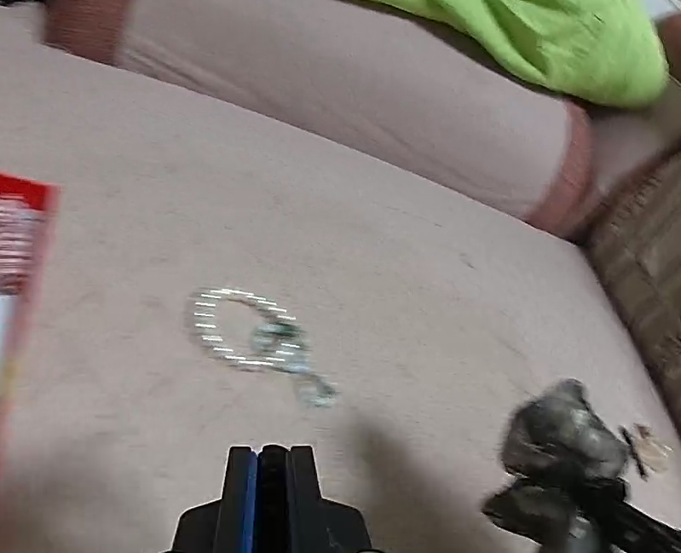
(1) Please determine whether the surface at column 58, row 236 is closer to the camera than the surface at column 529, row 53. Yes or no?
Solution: Yes.
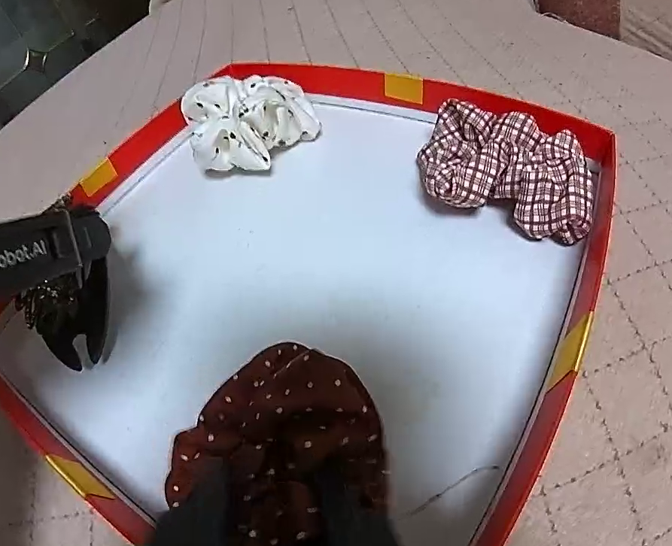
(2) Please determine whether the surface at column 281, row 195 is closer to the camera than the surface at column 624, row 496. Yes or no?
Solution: No.
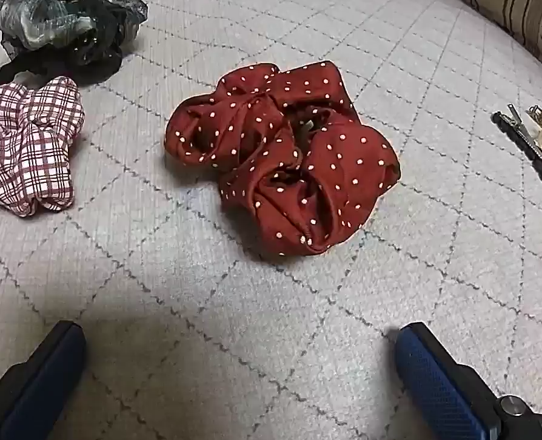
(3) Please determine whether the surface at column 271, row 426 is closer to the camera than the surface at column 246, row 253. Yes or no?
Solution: Yes.
